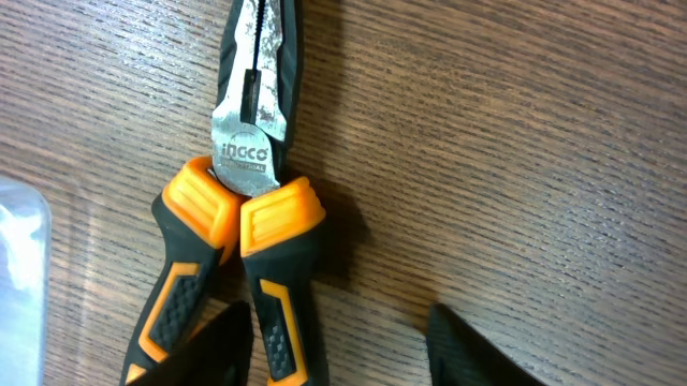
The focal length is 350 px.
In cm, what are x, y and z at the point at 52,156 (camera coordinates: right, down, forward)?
(-8.4, -1.0, 10.0)

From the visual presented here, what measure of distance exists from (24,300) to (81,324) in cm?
1.8

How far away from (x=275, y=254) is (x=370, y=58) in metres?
0.053

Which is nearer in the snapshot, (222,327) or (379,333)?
(222,327)

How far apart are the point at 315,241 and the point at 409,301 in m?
0.036

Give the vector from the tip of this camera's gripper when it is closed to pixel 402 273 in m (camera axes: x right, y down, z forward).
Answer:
(0.017, -0.012, 0.002)

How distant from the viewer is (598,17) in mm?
79

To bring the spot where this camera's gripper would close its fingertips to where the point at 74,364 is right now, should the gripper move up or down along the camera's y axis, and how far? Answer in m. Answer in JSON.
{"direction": "down", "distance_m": 0.022}

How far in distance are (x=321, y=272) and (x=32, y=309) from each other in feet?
0.303

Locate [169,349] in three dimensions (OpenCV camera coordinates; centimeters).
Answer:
(-4.3, 3.9, 8.6)

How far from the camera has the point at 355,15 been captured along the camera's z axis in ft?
0.278

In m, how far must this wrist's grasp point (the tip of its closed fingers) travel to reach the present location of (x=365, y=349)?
0.016

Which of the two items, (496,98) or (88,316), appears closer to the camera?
(496,98)

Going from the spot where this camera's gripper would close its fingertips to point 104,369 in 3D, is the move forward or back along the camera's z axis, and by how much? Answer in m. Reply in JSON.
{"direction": "forward", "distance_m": 0.018}

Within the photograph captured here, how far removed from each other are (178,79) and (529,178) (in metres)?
0.095

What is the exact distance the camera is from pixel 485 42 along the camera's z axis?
0.083m

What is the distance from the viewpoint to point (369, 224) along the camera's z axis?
0.094 m

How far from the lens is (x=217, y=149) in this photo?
0.079 meters

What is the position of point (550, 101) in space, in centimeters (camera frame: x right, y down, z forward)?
(5.1, -2.2, 8.4)

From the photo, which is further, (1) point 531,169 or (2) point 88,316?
(2) point 88,316

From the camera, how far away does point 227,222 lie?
7.9 centimetres

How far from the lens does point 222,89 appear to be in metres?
0.077

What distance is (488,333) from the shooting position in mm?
97

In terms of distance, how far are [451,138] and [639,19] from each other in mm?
49

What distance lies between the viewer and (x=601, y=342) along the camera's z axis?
0.094 meters
